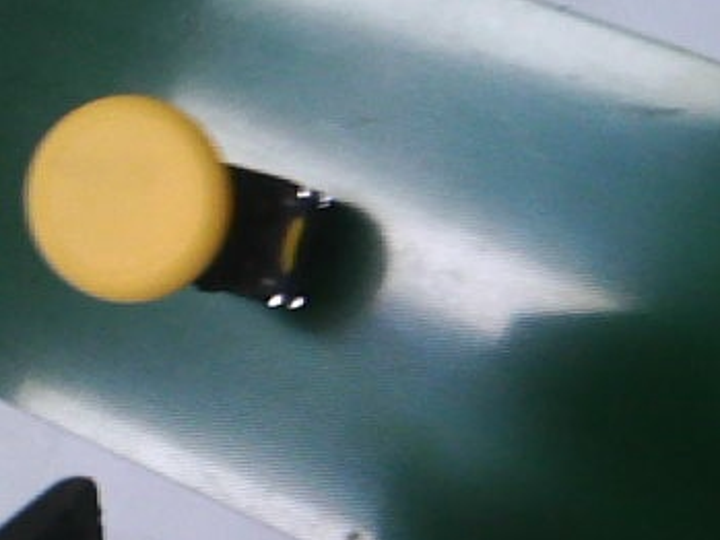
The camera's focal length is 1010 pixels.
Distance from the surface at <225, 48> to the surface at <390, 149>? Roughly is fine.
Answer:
5 centimetres
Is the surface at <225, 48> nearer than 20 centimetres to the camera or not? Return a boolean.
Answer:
False
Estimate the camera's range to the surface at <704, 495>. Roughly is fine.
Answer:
23 centimetres
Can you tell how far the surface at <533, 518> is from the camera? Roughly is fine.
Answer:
24 centimetres
